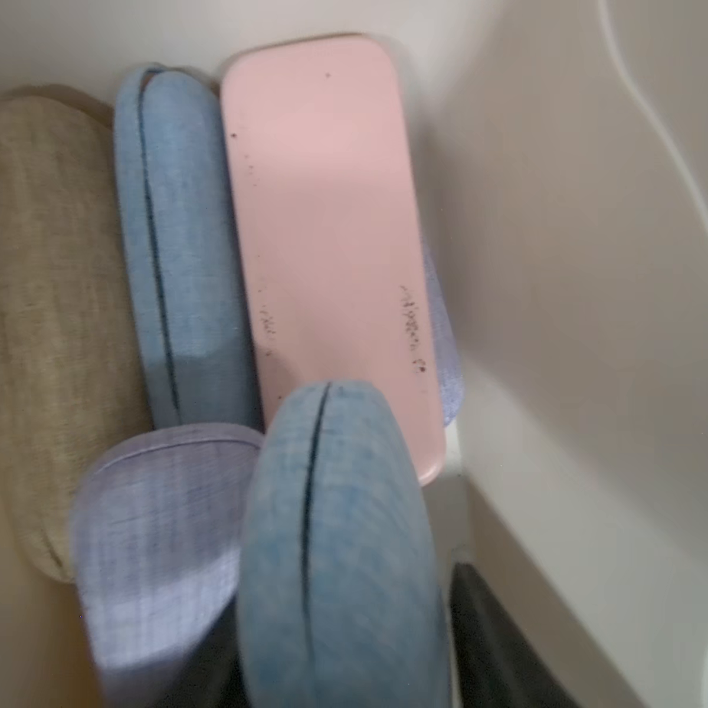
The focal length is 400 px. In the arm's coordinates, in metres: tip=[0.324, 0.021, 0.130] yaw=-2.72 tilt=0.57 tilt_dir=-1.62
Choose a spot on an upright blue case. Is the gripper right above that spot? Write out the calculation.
Upright blue case: pixel (338, 551)
Going straight down, the gripper lands at: (371, 580)
Error right in the image ≈ -0.014 m
Error up in the image ≈ 0.020 m
Image right, in the arm's axes = (cos(yaw), sin(yaw)) = (cos(-2.72), sin(-2.72)) = (-0.912, -0.409)
Image up, in the arm's axes = (-sin(yaw), cos(yaw)) = (0.409, -0.912)
Move = error right · image right + error up · image up = -0.014 · (-0.912, -0.409) + 0.020 · (0.409, -0.912) = (0.021, -0.013) m
Goal = tip + move = (0.324, 0.021) + (0.021, -0.013) = (0.345, 0.008) m
Distance to move = √(0.021² + (-0.013)²) = 0.025 m
Lined up (within 0.02 m)? 0.025 ≥ 0.02, so no
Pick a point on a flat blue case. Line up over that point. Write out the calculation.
Flat blue case: pixel (180, 245)
Going straight down, the gripper lands at: (371, 580)
Error right in the image ≈ -0.053 m
Error up in the image ≈ 0.086 m
Image right, in the arm's axes = (cos(yaw), sin(yaw)) = (cos(-2.72), sin(-2.72)) = (-0.912, -0.409)
Image up, in the arm's axes = (-sin(yaw), cos(yaw)) = (0.409, -0.912)
Move = error right · image right + error up · image up = -0.053 · (-0.912, -0.409) + 0.086 · (0.409, -0.912) = (0.084, -0.057) m
Goal = tip + move = (0.324, 0.021) + (0.084, -0.057) = (0.408, -0.036) m
Distance to move = √(0.084² + (-0.057)²) = 0.102 m
Lined up before moving (within 0.02 m)? 0.102 ≥ 0.02, so no
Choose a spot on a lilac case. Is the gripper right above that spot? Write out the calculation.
Lilac case: pixel (153, 538)
Going straight down, the gripper lands at: (371, 580)
Error right in the image ≈ -0.054 m
Error up in the image ≈ 0.004 m
Image right, in the arm's axes = (cos(yaw), sin(yaw)) = (cos(-2.72), sin(-2.72)) = (-0.912, -0.409)
Image up, in the arm's axes = (-sin(yaw), cos(yaw)) = (0.409, -0.912)
Move = error right · image right + error up · image up = -0.054 · (-0.912, -0.409) + 0.004 · (0.409, -0.912) = (0.051, 0.018) m
Goal = tip + move = (0.324, 0.021) + (0.051, 0.018) = (0.375, 0.039) m
Distance to move = √(0.051² + 0.018²) = 0.054 m
Lined up (within 0.02 m)? 0.054 ≥ 0.02, so no
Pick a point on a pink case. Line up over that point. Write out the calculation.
Pink case: pixel (332, 245)
Going straight down, the gripper lands at: (371, 580)
Error right in the image ≈ -0.001 m
Error up in the image ≈ 0.090 m
Image right, in the arm's axes = (cos(yaw), sin(yaw)) = (cos(-2.72), sin(-2.72)) = (-0.912, -0.409)
Image up, in the arm's axes = (-sin(yaw), cos(yaw)) = (0.409, -0.912)
Move = error right · image right + error up · image up = -0.001 · (-0.912, -0.409) + 0.090 · (0.409, -0.912) = (0.038, -0.082) m
Goal = tip + move = (0.324, 0.021) + (0.038, -0.082) = (0.362, -0.061) m
Distance to move = √(0.038² + (-0.082)²) = 0.090 m
Lined up before moving (within 0.02 m)? 0.090 ≥ 0.02, so no
